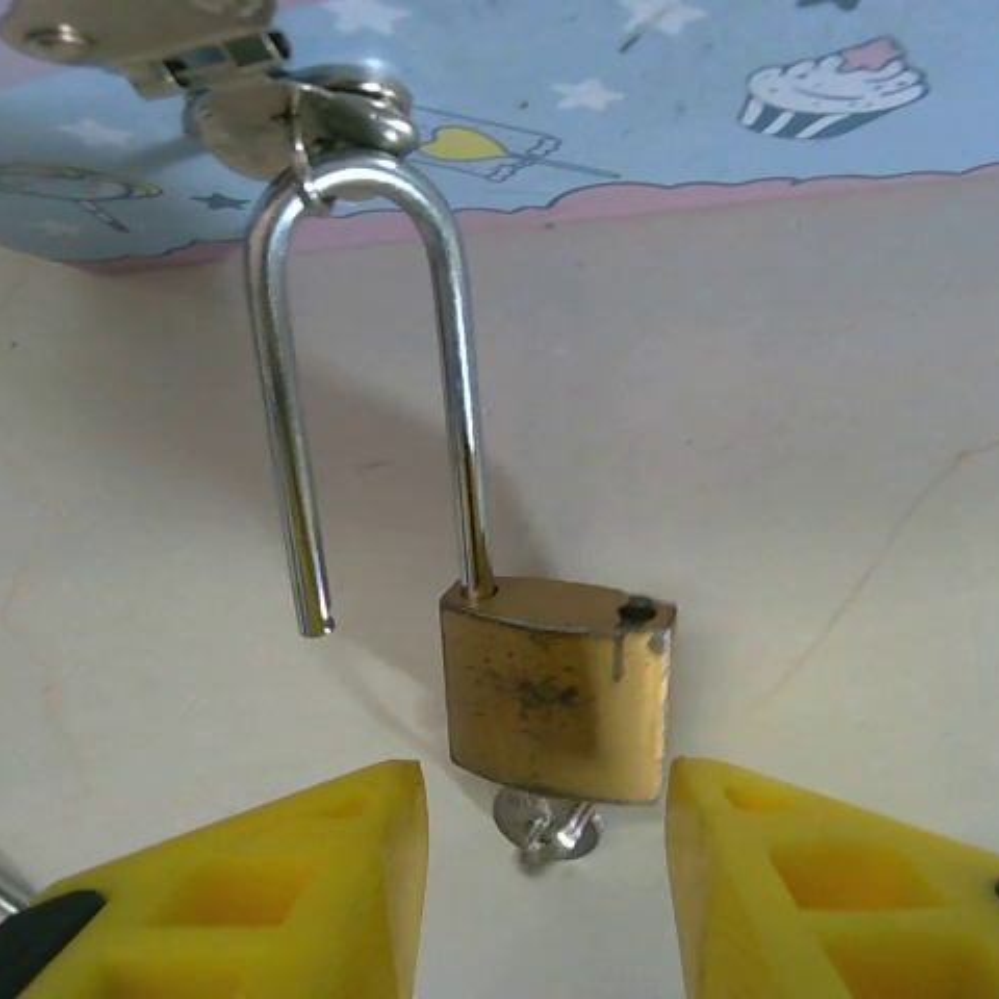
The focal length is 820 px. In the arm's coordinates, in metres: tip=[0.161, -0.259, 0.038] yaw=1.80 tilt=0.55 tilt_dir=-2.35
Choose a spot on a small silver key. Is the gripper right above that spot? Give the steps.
Small silver key: pixel (550, 823)
Spot straight below the gripper: (571, 771)
Offset right in the picture ≈ -0.007 m
Offset up in the picture ≈ -0.012 m
Picture right, in the arm's axes = (cos(yaw), sin(yaw)) = (cos(1.80), sin(1.80)) = (-0.227, 0.974)
Picture up, in the arm's axes = (-sin(yaw), cos(yaw)) = (-0.974, -0.227)
Move = offset right × picture right + offset up × picture up = -0.007 × (-0.227, 0.974) + (-0.012) × (-0.974, -0.227) = (0.013, -0.004) m
Goal = tip + move = (0.161, -0.259) + (0.013, -0.004) = (0.174, -0.263) m
Distance to move = √(0.013² + (-0.004)²) = 0.014 m
Lined up (within 0.02 m)? 0.014 < 0.02, so yes
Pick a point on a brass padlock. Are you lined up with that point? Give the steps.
Brass padlock: pixel (556, 698)
Spot straight below the gripper: (571, 771)
Offset right in the picture ≈ -0.001 m
Offset up in the picture ≈ 0.009 m
Picture right, in the arm's axes = (cos(yaw), sin(yaw)) = (cos(1.80), sin(1.80)) = (-0.227, 0.974)
Picture up, in the arm's axes = (-sin(yaw), cos(yaw)) = (-0.974, -0.227)
Move = offset right × picture right + offset up × picture up = -0.001 × (-0.227, 0.974) + 0.009 × (-0.974, -0.227) = (-0.009, -0.003) m
Goal = tip + move = (0.161, -0.259) + (-0.009, -0.003) = (0.152, -0.262) m
Distance to move = √((-0.009)² + (-0.003)²) = 0.009 m
Lined up (within 0.02 m)? 0.009 < 0.02, so yes
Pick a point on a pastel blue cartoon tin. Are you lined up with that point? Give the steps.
Pastel blue cartoon tin: pixel (696, 84)
Spot straight below the gripper: (571, 771)
Offset right in the picture ≈ 0.019 m
Offset up in the picture ≈ 0.075 m
Picture right, in the arm's axes = (cos(yaw), sin(yaw)) = (cos(1.80), sin(1.80)) = (-0.227, 0.974)
Picture up, in the arm's axes = (-sin(yaw), cos(yaw)) = (-0.974, -0.227)
Move = offset right × picture right + offset up × picture up = 0.019 × (-0.227, 0.974) + 0.075 × (-0.974, -0.227) = (-0.077, 0.001) m
Goal = tip + move = (0.161, -0.259) + (-0.077, 0.001) = (0.084, -0.258) m
Distance to move = √((-0.077)² + 0.001²) = 0.077 m
Lined up (within 0.02 m)? 0.077 ≥ 0.02, so no
